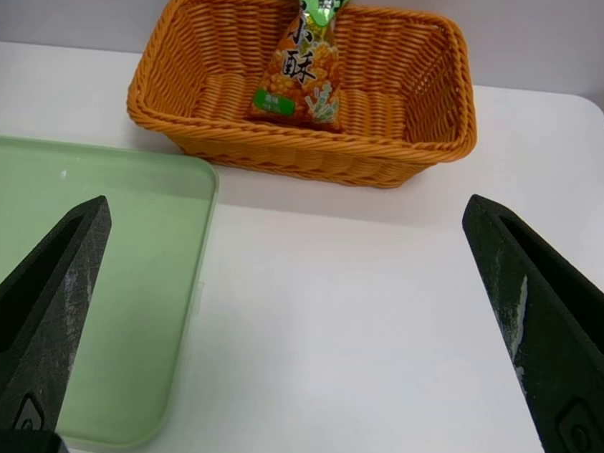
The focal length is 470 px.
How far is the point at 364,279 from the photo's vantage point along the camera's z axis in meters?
0.411

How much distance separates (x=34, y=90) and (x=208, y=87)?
0.666 feet

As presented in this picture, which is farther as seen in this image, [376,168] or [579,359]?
[376,168]

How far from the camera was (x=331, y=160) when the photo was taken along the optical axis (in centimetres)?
42.6

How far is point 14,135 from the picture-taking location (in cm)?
46.2

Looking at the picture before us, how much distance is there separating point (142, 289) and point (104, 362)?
66 millimetres

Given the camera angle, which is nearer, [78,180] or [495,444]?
[495,444]

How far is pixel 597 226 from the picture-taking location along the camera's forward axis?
18.47 inches

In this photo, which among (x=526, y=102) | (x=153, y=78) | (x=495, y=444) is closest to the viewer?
(x=495, y=444)

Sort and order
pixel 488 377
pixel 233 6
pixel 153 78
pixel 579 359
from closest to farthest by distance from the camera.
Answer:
pixel 579 359
pixel 488 377
pixel 153 78
pixel 233 6

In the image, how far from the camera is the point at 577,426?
3.18 inches

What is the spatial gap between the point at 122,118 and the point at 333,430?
1.230ft

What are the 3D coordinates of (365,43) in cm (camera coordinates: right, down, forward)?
(6.4, -19.2, 50.0)

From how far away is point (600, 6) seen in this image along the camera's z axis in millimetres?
488

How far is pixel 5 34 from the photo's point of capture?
1.761ft

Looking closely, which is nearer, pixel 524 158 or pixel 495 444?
pixel 495 444

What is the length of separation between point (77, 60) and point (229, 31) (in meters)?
0.197

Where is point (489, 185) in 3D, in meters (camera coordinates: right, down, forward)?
(0.183, -0.041, 0.485)

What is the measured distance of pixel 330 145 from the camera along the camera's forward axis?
0.377m

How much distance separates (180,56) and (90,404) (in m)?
0.339

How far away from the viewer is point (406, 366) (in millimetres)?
374

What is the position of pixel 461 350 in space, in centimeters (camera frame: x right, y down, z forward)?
(12.5, 9.8, 38.6)

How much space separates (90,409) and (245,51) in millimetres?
390
